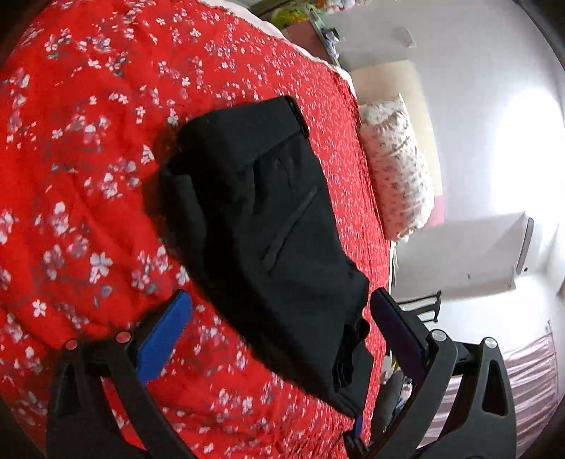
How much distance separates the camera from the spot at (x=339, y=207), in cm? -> 46.7 centimetres
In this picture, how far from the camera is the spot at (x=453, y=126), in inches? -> 49.1 inches
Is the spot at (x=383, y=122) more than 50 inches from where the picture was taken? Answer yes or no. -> no
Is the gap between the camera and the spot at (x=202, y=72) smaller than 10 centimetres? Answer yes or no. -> no
